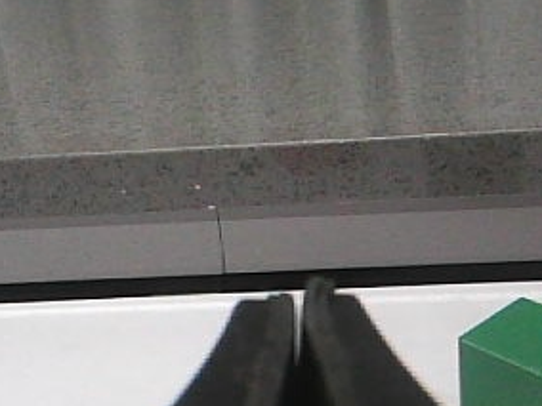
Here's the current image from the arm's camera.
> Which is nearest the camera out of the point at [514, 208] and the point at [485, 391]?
The point at [485, 391].
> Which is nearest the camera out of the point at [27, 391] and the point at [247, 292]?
The point at [27, 391].
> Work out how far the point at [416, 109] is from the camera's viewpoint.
22.6 inches.
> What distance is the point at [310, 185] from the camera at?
21.7 inches.
